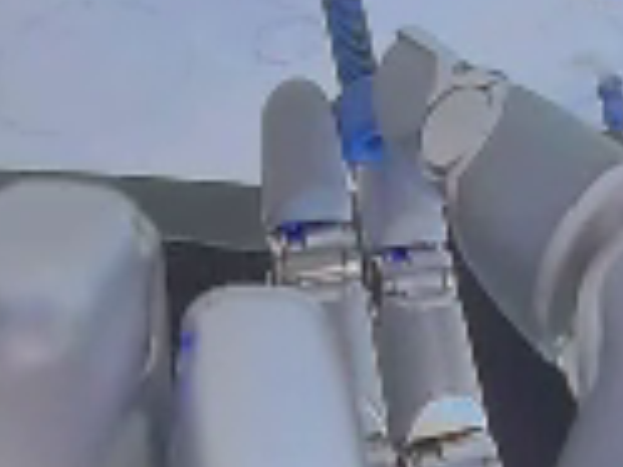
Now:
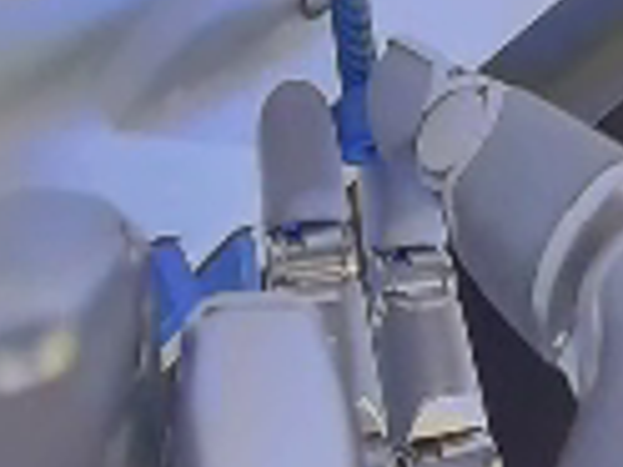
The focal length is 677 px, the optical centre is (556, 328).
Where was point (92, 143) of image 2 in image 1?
out of view
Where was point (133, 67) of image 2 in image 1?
out of view
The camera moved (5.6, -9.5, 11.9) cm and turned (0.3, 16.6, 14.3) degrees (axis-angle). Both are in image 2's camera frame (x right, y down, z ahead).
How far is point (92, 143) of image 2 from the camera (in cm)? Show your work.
In image 1: out of view, so can't triangulate
Depth by eye: about 10.3 cm
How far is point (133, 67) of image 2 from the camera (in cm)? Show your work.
In image 1: out of view, so can't triangulate
Depth by eye: about 9.7 cm
